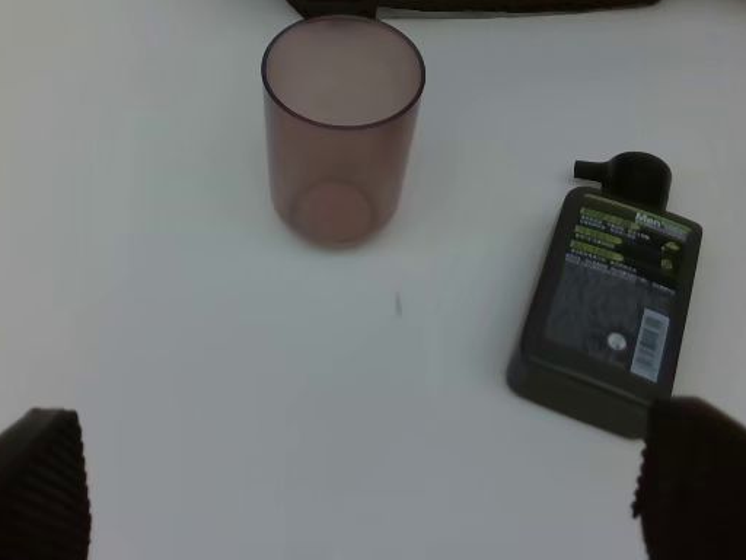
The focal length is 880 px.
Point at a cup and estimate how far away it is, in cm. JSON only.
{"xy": [343, 78], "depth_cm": 41.3}
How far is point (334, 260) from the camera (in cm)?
43.4
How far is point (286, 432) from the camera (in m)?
0.383
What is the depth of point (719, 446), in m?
0.102
